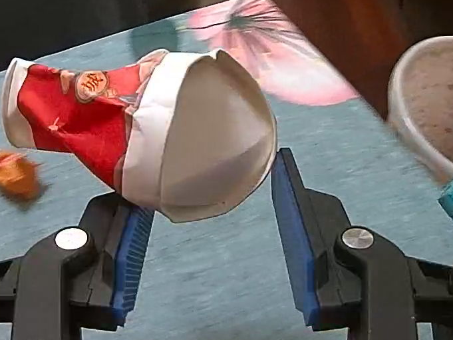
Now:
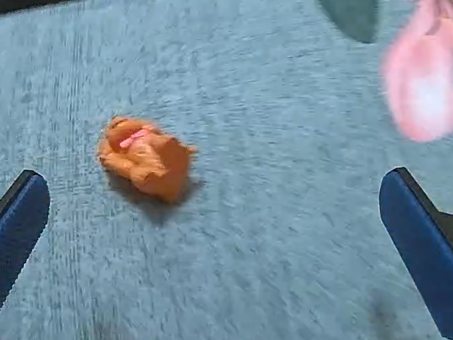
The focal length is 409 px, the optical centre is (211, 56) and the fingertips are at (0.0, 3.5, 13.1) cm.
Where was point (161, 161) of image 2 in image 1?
[19, 172]
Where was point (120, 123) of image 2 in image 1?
out of view
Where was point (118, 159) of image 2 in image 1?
out of view
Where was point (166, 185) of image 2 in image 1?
[22, 186]
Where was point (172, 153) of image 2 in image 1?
[24, 167]
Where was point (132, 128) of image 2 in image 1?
[2, 156]
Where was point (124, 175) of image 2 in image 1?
out of view
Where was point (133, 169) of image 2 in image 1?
[2, 180]
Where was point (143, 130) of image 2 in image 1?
[11, 156]
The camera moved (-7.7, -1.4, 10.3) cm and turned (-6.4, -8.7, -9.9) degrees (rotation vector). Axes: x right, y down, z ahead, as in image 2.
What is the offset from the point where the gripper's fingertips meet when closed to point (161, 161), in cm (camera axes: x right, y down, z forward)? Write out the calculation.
In image 1: (19, 172)
Lens distortion: too large to triangulate
Depth by eye ≈ 15.8 cm
Right of the camera ≈ -2.0 cm
Down from the camera ≈ 4.2 cm
Offset = (right, down, depth) - fingertips = (-2.0, 4.2, 15.8) - (0.0, 3.5, 13.1) = (-2.0, 0.7, 2.7) cm
Between the fingers? no
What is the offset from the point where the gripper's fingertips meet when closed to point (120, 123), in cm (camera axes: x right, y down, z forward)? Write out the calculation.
In image 1: out of view, so can't triangulate
Depth by eye ≈ 17.0 cm
Right of the camera ≈ -3.9 cm
Down from the camera ≈ 2.9 cm
Offset = (right, down, depth) - fingertips = (-3.9, 2.9, 17.0) - (0.0, 3.5, 13.1) = (-3.9, -0.6, 3.9) cm
Between the fingers? no
